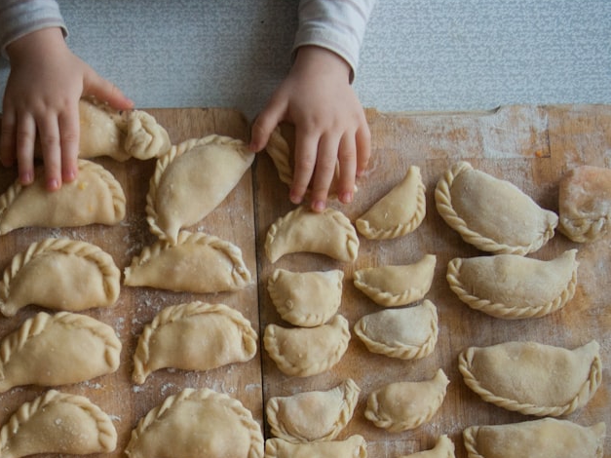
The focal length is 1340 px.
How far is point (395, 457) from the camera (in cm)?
96.7
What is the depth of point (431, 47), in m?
1.08
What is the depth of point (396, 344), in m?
0.97
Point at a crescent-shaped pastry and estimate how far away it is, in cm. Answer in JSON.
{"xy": [533, 376], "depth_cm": 97.2}
